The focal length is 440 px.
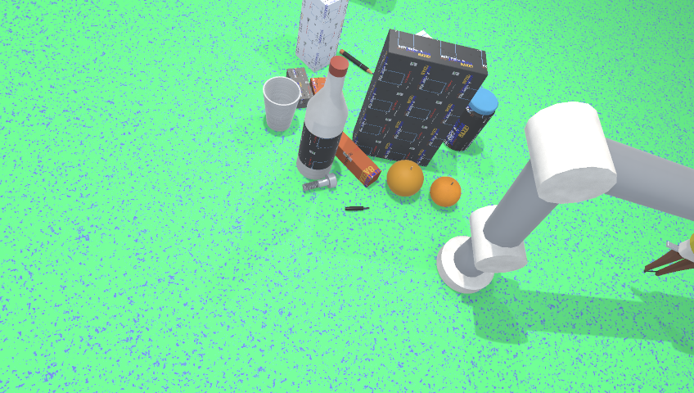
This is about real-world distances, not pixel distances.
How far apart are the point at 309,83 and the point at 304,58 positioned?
77mm

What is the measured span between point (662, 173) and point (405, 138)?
0.472 m

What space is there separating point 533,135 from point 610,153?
90 millimetres

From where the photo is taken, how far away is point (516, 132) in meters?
1.117

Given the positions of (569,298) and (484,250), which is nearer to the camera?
(484,250)

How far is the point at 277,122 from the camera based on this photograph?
0.934 m

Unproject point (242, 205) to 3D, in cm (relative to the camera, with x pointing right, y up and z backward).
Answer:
(-20.7, -1.9, -86.7)

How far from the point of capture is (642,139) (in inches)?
47.28

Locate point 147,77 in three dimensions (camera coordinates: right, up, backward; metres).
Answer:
(-0.442, 0.264, -0.967)

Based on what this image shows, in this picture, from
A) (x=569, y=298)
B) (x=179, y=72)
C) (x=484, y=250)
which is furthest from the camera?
(x=179, y=72)

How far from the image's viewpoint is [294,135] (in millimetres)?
972

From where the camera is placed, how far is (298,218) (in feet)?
2.883

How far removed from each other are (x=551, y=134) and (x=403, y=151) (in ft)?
1.495

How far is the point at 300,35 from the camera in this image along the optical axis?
1.028 m

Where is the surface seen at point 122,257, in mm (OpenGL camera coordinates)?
(-398, -108, -773)

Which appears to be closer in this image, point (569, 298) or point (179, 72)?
point (569, 298)

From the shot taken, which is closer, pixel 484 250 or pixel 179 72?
pixel 484 250

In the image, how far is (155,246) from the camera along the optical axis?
79.4cm

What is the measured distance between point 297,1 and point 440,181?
0.653m

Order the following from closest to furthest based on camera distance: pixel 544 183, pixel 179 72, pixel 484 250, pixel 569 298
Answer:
pixel 544 183 → pixel 484 250 → pixel 569 298 → pixel 179 72

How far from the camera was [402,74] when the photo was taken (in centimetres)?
76.4

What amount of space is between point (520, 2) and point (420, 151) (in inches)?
31.11

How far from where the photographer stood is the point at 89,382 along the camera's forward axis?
2.214ft
